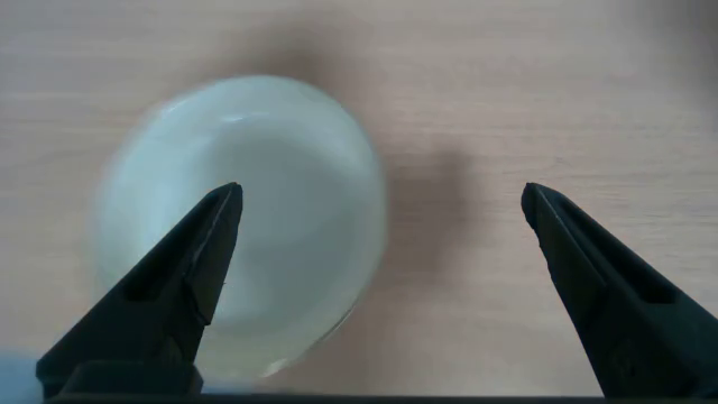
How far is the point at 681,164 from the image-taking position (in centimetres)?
17.8

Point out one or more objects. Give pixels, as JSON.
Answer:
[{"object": "dish", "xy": [247, 219]}]

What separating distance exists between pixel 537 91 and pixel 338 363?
17.7 cm

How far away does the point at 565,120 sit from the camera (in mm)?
192

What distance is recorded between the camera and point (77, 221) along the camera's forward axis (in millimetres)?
230

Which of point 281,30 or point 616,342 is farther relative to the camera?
point 281,30

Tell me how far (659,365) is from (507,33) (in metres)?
0.191

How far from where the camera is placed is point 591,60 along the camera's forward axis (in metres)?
0.197

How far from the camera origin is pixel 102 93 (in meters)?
0.248

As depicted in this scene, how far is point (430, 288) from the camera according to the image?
7.16 inches

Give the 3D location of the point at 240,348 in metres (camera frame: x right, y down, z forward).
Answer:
(-0.057, 0.073, 0.180)

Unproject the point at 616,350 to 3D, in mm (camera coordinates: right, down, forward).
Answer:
(56, 32, 78)

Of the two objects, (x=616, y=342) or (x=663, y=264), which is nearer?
(x=616, y=342)

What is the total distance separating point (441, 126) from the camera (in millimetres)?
201

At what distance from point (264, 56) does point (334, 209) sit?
113mm

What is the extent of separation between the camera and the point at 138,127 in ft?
0.780

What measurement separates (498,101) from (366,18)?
0.096m

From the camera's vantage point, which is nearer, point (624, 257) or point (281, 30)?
point (624, 257)
